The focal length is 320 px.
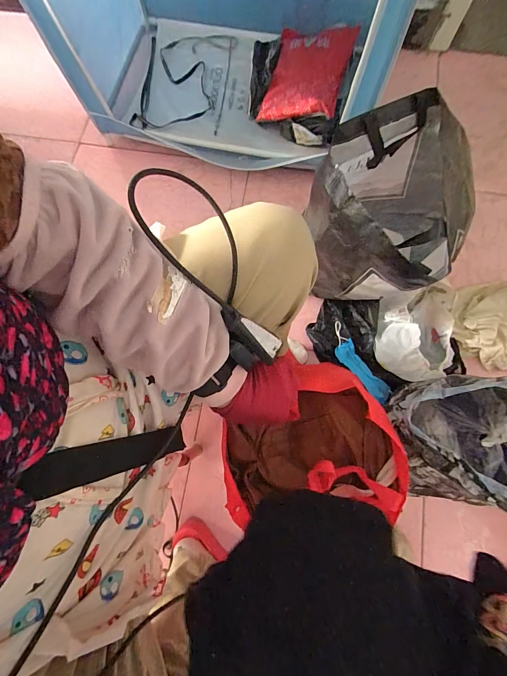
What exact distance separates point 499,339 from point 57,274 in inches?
32.36

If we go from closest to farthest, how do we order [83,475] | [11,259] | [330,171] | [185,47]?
[11,259]
[83,475]
[330,171]
[185,47]

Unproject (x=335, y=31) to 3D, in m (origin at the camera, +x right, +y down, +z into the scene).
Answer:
(0.210, -0.787, 0.809)

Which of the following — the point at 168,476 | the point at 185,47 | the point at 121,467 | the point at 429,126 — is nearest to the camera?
the point at 121,467

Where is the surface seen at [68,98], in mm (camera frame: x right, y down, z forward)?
(-636, -821, 1081)

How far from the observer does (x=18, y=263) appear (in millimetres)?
190

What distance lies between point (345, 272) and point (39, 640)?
608 millimetres

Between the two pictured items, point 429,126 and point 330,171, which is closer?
point 330,171

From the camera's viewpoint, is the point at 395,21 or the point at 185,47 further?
the point at 185,47

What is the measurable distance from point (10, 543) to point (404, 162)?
2.997 feet

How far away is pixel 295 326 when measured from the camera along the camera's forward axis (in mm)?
755

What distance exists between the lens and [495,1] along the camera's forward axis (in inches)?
42.69

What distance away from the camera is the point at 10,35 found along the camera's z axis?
1.060 m

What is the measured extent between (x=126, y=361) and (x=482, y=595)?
346mm

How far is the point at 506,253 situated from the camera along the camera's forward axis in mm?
808

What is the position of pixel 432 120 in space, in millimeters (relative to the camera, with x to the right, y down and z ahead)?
(364, -443, 640)

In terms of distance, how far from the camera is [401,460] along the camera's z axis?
391mm

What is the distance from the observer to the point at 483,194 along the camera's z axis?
33.34 inches

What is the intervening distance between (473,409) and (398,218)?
0.519 meters

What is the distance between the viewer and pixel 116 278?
8.51 inches

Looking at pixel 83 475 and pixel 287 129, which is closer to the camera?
pixel 83 475

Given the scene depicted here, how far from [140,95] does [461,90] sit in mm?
941

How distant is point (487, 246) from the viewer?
0.821 m
